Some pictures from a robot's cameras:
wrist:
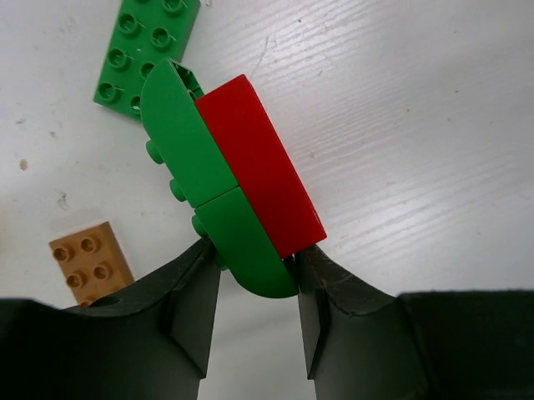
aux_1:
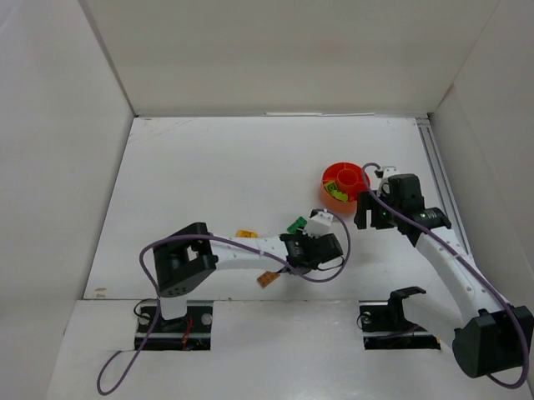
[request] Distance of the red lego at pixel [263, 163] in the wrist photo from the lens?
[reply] 10.8 cm
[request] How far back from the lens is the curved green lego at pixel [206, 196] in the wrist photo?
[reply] 11.2 cm
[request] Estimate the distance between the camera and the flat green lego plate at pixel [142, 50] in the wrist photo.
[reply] 15.1 cm
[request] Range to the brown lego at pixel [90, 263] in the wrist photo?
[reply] 17.4 cm
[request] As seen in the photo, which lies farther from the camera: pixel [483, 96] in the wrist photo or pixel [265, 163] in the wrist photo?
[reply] pixel [483, 96] in the wrist photo
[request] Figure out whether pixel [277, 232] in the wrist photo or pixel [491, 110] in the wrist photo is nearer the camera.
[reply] pixel [277, 232] in the wrist photo
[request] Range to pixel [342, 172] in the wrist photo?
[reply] 16.8 cm
